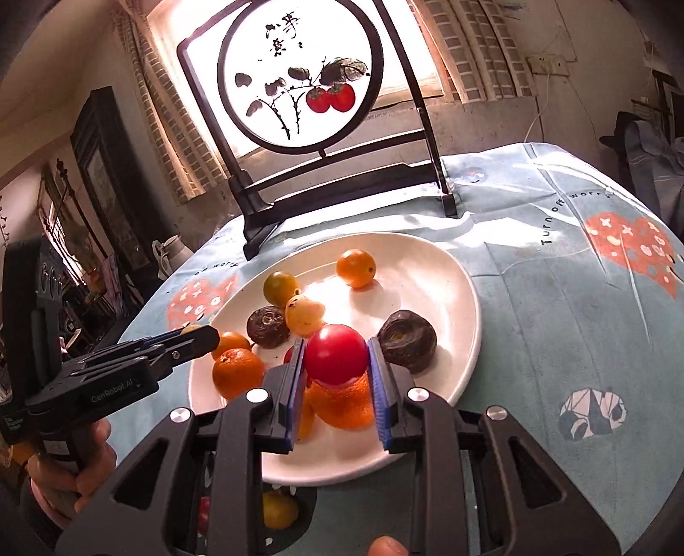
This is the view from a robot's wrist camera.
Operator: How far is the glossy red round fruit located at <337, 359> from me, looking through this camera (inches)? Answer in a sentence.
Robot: From the lens, the glossy red round fruit located at <337, 359> is about 4.0in away.
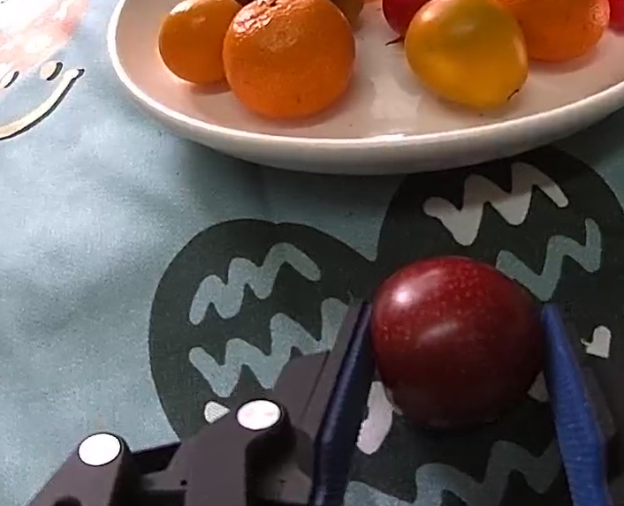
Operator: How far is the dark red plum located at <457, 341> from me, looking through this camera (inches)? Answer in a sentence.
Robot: From the lens, the dark red plum located at <457, 341> is about 3.9in away.
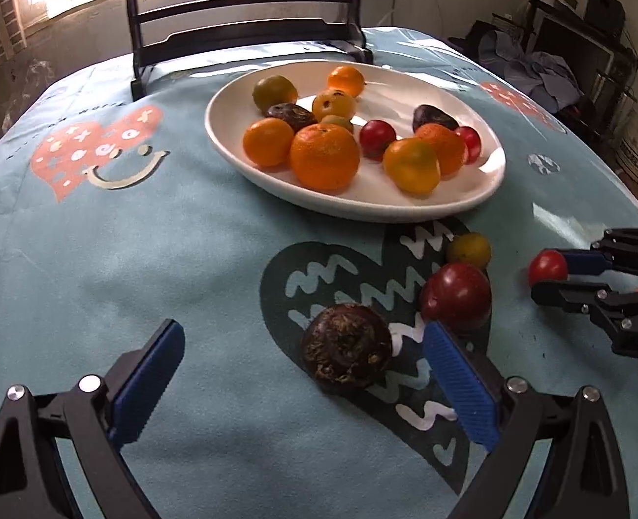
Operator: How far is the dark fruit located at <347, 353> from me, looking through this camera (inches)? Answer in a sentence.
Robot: From the lens, the dark fruit located at <347, 353> is about 5.0in away.
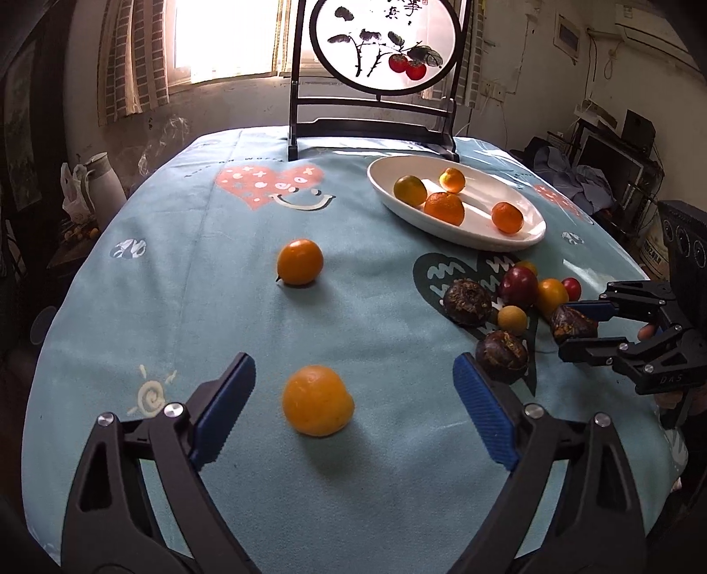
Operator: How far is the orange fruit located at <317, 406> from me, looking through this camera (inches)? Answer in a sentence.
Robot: From the lens, the orange fruit located at <317, 406> is about 4.7in away.
